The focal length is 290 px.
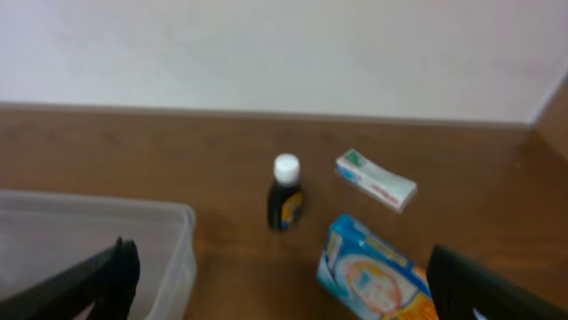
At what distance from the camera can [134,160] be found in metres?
0.506

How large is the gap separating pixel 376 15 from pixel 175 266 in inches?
19.47

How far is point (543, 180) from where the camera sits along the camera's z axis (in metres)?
0.505

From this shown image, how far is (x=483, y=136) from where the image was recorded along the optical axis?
23.56 inches

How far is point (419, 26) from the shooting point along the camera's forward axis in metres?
0.514

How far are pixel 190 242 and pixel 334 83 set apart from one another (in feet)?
1.372

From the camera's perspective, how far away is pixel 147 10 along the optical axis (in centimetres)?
50.3

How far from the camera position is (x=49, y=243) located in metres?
0.379

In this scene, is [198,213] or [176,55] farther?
[176,55]

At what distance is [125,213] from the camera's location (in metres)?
0.327

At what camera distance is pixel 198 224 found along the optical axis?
0.411 m

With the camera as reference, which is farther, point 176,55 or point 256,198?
point 176,55

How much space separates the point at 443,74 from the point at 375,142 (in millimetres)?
191

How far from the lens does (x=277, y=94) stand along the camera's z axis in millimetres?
606

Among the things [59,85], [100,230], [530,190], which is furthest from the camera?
[59,85]

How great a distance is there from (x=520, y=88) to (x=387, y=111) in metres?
0.262

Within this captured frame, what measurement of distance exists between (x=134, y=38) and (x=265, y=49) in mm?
244

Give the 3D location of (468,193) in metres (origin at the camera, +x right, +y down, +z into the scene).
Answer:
(0.302, 0.055, 0.476)

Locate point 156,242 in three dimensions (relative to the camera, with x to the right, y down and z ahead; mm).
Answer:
(-156, 101, 354)

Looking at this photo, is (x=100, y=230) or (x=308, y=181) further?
(x=308, y=181)

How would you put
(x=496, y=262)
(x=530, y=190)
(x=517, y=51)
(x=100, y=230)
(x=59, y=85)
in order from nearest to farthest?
(x=100, y=230), (x=496, y=262), (x=530, y=190), (x=517, y=51), (x=59, y=85)

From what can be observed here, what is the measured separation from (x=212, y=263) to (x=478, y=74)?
593 millimetres

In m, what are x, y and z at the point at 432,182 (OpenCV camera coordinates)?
(0.250, 0.038, 0.491)
